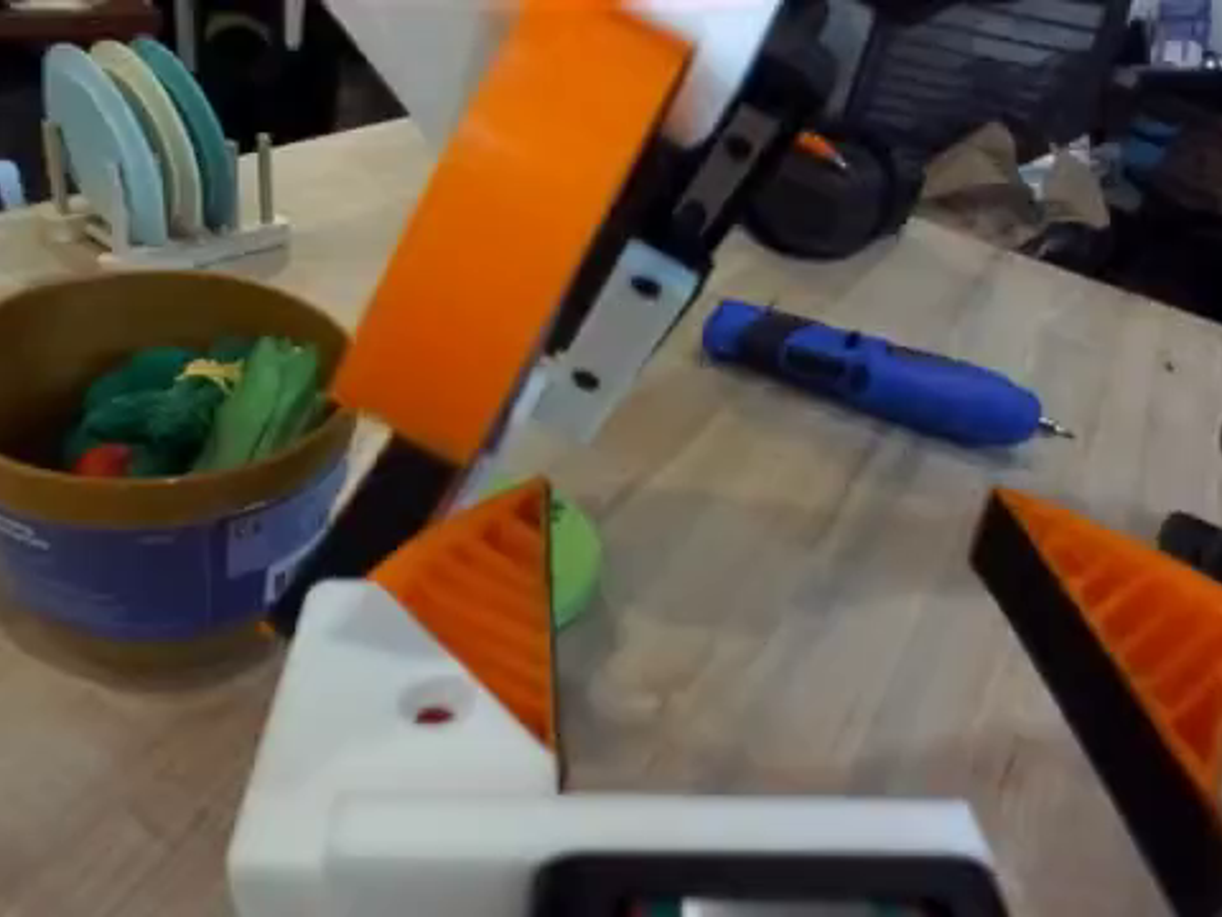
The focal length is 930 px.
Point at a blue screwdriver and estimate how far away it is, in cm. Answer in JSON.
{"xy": [864, 370], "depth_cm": 55.8}
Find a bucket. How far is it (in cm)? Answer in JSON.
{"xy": [128, 551], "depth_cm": 28.3}
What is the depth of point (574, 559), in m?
0.395
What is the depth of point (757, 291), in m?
0.709
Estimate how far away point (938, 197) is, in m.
1.507
